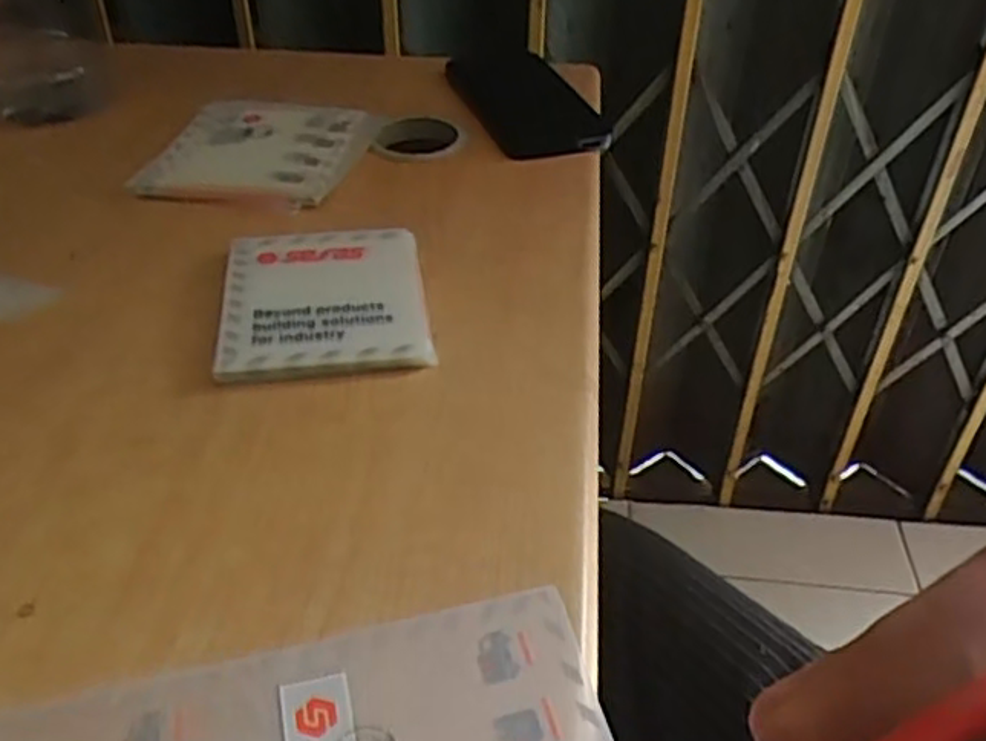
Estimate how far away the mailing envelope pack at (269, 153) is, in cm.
54.6
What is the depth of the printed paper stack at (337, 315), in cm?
43.3
